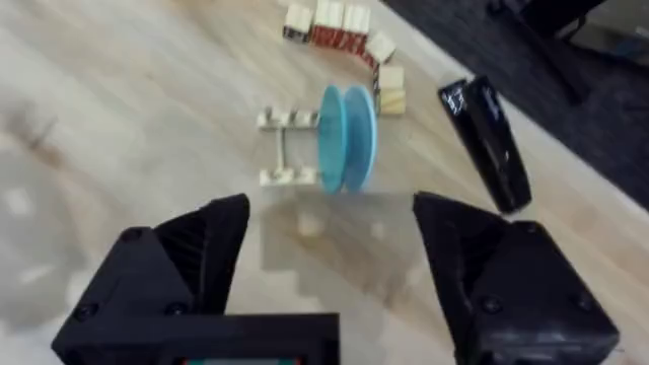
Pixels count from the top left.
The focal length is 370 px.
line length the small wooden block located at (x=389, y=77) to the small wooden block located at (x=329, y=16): 10cm
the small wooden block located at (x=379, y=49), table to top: 3cm
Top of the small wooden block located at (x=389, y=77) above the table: 3cm
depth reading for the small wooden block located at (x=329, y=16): 40cm
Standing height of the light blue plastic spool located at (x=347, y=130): 11cm
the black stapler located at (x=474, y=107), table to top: 6cm
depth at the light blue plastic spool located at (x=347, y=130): 39cm
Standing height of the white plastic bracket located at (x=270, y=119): 3cm
